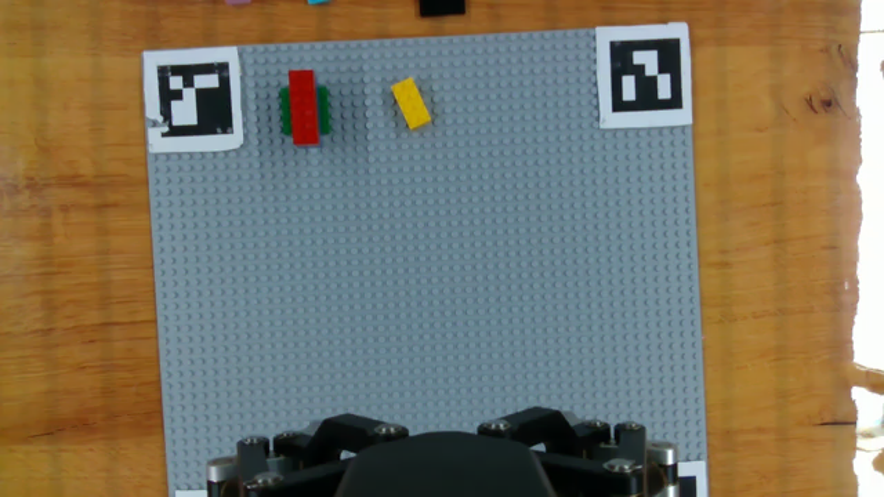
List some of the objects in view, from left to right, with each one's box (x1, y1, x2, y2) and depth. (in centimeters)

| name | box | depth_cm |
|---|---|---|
| black and white marker | [144, 47, 243, 153] | 43.6 |
| gray lego baseplate | [148, 30, 706, 491] | 44.0 |
| red lego brick | [289, 70, 320, 146] | 40.9 |
| green lego brick | [318, 86, 332, 135] | 43.8 |
| yellow lego brick | [392, 77, 431, 130] | 42.8 |
| black and white marker | [597, 23, 692, 128] | 44.0 |

